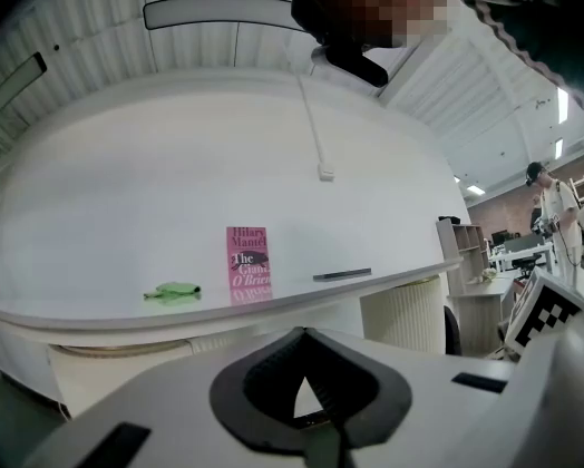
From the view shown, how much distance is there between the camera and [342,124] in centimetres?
113.7

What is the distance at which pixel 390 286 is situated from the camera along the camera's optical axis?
26.3 centimetres

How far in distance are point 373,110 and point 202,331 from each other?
6.616ft

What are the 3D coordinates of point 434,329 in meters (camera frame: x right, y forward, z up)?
(0.408, 0.346, -0.269)

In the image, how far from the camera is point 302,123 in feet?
3.360

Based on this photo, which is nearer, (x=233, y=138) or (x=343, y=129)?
(x=233, y=138)

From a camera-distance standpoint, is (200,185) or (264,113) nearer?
(200,185)

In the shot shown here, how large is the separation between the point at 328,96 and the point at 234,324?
5.648 ft

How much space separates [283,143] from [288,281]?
2.522 ft

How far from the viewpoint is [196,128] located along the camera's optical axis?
0.825 meters

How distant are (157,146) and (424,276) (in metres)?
1.253

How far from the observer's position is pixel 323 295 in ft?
0.653

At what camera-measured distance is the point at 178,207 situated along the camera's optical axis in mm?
681

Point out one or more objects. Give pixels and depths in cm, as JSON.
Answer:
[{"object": "pink book", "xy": [250, 264], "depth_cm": 62.7}]

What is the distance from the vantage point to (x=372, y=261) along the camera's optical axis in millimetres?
840

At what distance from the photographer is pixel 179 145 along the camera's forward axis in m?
0.771

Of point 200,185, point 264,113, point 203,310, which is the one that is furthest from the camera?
point 264,113

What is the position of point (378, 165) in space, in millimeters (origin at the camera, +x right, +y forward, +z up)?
(617, 1095, 506)
